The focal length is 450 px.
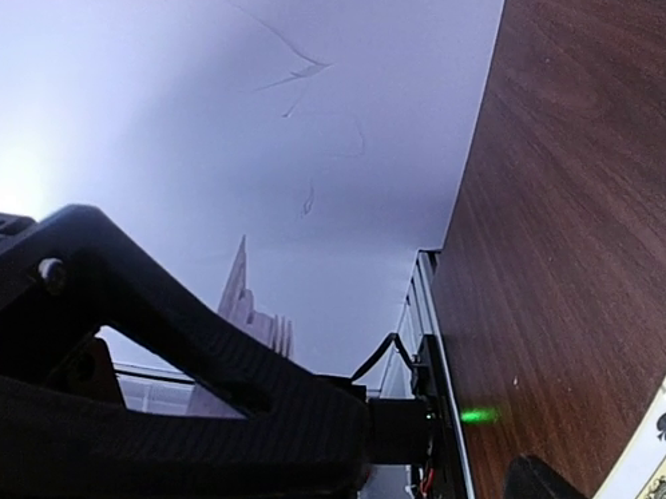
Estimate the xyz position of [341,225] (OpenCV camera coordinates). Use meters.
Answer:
(0.010, -0.028, 0.519)

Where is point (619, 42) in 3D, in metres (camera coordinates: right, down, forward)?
(0.135, -0.098, 0.169)

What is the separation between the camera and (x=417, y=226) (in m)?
0.516

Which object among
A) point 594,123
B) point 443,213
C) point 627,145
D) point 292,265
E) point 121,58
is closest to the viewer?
point 627,145

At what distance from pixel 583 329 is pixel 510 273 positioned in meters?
0.097

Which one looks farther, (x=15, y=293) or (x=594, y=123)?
(x=594, y=123)

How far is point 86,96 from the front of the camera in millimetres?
424

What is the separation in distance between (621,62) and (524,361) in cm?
17.9

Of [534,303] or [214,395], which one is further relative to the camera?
[534,303]

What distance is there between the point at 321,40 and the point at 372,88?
67mm

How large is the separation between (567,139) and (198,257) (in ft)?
1.484

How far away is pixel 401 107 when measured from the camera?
423 mm

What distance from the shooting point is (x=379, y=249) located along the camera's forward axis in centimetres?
53.9

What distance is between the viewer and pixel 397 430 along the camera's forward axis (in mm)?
369

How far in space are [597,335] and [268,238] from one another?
407 millimetres

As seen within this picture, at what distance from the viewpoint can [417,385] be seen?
43.6cm

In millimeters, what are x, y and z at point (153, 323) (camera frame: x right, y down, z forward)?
(-34, 14, 81)

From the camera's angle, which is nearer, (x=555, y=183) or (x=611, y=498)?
(x=611, y=498)

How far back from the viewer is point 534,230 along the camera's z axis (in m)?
0.259

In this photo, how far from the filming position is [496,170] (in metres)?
0.324

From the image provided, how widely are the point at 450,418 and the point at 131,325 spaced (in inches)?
13.51

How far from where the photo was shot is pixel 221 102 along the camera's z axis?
431 mm

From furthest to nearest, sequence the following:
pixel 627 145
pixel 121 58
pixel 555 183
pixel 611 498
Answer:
pixel 121 58 → pixel 555 183 → pixel 627 145 → pixel 611 498
